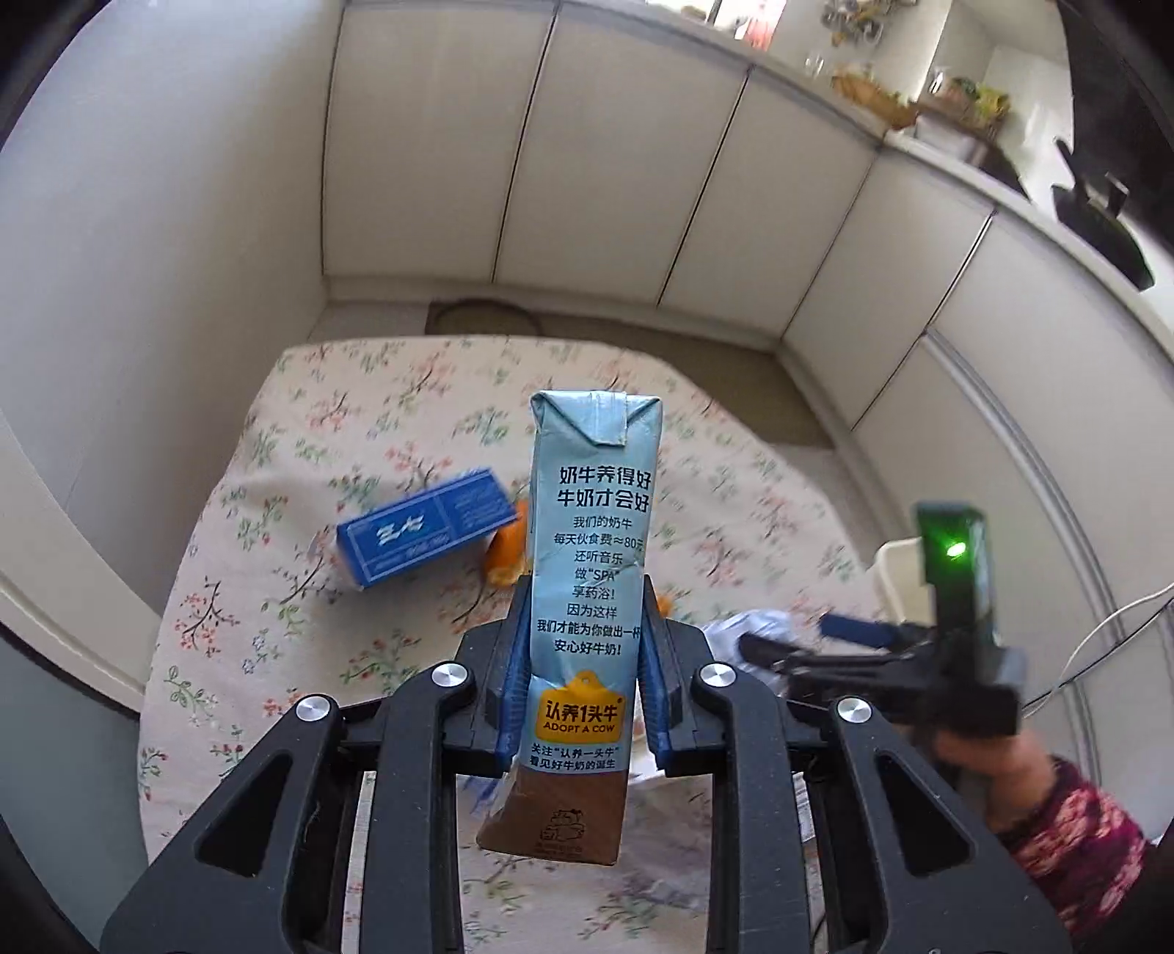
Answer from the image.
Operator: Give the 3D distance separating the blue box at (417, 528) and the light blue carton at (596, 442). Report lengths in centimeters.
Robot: 18.7 cm.
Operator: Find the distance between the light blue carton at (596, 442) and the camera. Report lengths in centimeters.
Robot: 10.3 cm.
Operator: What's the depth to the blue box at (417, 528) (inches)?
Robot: 10.0 in.
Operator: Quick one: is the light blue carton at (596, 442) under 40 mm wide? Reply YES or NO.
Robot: YES.
